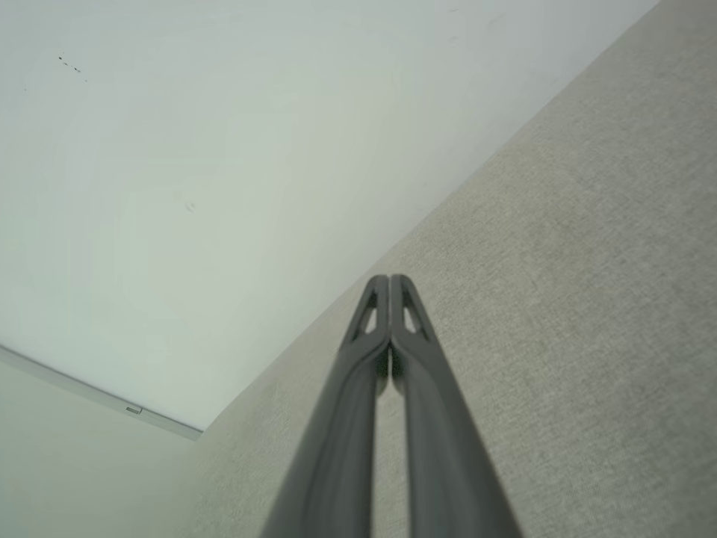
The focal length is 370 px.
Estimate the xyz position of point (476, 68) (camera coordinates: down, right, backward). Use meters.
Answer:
(-0.300, 0.175, -0.529)

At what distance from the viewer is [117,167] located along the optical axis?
65.0cm

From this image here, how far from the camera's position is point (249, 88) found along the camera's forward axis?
0.566 metres

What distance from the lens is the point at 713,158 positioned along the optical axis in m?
0.176

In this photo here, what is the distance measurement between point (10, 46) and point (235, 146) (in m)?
0.362

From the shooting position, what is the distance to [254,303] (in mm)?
794

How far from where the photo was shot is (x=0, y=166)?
66.4 cm

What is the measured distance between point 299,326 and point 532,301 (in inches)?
25.87

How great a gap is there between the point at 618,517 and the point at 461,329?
0.137 meters

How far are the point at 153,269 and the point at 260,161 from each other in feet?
1.095

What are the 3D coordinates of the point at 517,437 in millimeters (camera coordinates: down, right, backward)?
(85, 80, -179)

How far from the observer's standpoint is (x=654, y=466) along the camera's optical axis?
5.13 inches

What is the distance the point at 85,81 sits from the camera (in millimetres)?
579

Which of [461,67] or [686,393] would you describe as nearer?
[686,393]

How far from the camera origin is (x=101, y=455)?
947 millimetres

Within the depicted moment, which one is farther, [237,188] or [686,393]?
[237,188]

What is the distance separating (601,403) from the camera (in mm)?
157

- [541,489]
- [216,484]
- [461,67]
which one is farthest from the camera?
[461,67]

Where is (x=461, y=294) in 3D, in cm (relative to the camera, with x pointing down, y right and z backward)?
(1.9, 8.0, -27.9)

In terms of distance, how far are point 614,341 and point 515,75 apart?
1.646 feet

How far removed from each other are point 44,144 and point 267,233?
0.395 meters

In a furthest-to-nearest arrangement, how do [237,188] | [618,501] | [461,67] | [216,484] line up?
1. [237,188]
2. [461,67]
3. [216,484]
4. [618,501]

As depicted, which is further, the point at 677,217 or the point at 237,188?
the point at 237,188
